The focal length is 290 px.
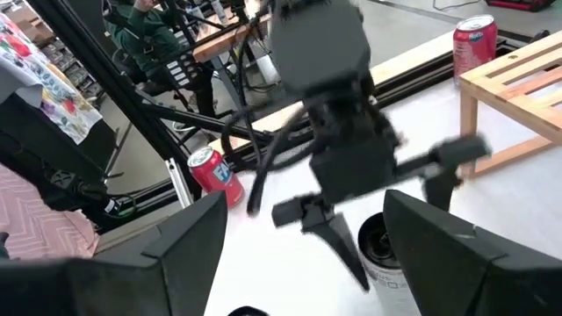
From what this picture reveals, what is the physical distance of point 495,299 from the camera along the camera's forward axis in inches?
2.29

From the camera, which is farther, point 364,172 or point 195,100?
point 195,100

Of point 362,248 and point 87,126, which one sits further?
point 87,126

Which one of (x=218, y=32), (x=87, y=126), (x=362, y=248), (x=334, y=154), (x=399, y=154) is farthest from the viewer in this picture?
(x=87, y=126)

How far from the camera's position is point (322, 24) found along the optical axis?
0.182 metres

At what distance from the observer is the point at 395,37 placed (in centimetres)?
265.2

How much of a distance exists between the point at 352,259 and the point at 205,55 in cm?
173.1

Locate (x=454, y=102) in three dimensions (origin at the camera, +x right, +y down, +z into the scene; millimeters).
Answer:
(338, -107, 548)

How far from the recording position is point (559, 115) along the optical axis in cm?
24.3

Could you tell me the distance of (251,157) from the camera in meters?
0.651

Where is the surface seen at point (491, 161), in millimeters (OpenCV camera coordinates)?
(311, 7, 416)

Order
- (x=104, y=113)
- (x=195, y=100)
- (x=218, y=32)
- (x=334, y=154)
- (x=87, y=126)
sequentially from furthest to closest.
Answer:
(x=104, y=113) → (x=87, y=126) → (x=195, y=100) → (x=218, y=32) → (x=334, y=154)

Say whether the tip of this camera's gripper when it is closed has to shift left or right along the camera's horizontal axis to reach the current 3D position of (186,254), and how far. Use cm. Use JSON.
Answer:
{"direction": "left", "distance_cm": 3.4}

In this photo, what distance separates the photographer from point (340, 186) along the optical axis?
0.230 m

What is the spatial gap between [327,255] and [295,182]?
175mm

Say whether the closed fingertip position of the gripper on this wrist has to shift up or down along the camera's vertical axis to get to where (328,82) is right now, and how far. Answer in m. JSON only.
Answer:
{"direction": "up", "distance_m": 0.067}

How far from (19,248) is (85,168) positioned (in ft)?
3.272

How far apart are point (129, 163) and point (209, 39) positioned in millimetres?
1589

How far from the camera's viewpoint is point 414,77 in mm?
661

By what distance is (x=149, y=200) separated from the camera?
0.686 m

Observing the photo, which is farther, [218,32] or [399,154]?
[218,32]

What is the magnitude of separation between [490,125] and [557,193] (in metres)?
0.155

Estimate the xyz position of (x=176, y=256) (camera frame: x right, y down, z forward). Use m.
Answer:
(-0.024, 0.023, 0.064)

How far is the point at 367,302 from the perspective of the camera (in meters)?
0.350

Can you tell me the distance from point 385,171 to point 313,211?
0.236 ft

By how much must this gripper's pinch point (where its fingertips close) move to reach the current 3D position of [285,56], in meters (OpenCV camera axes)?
(-0.007, -0.085, 0.079)

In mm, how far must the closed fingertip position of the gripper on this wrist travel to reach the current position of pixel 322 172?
119
